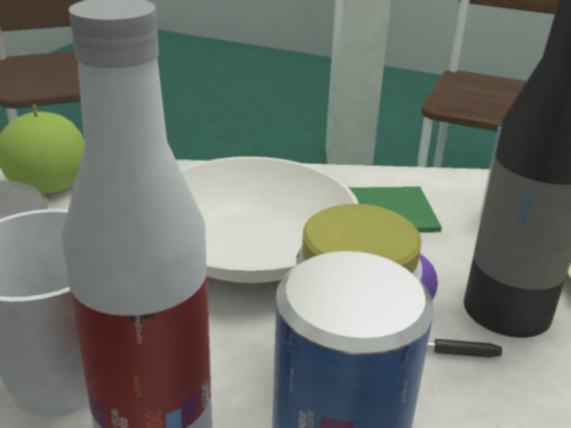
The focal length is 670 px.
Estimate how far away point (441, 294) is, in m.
0.480
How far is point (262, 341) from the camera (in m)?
0.431
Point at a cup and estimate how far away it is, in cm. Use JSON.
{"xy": [38, 320], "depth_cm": 32.6}
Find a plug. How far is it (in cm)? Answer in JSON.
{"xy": [466, 348], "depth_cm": 42.1}
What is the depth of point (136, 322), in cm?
27.6
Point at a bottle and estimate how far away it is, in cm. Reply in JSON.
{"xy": [134, 234], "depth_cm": 26.0}
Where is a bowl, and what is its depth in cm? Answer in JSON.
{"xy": [259, 213], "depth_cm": 55.7}
